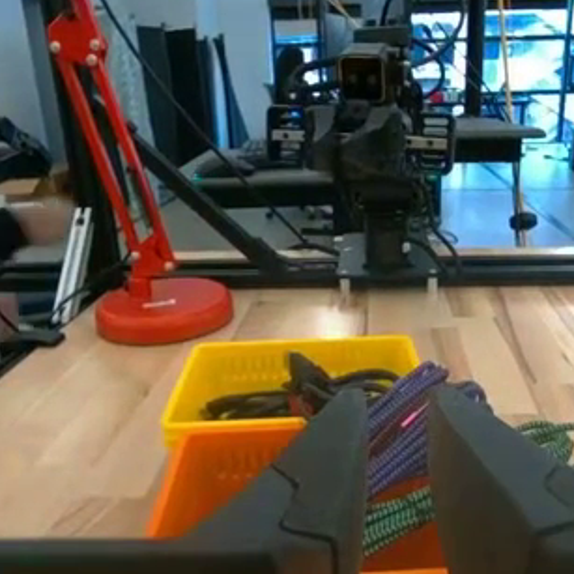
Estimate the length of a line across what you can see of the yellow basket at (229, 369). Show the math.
Physical span ≈ 16.4 cm
Edges: (170, 398), (415, 352)
Apparent span = √((415 − 170)² + (398 − 352)²) = 249 px
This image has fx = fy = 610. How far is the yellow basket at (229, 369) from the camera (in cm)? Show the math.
Depth = focal length × physical span ÷ apparent span = 610 × 16.4 ÷ 249 = 40.2 cm
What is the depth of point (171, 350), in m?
0.597
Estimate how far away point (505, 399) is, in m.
0.488
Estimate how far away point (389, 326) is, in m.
0.640
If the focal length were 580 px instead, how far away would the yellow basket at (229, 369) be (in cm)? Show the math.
Depth = focal length × physical span ÷ apparent span = 580 × 16.4 ÷ 249 = 38.2 cm
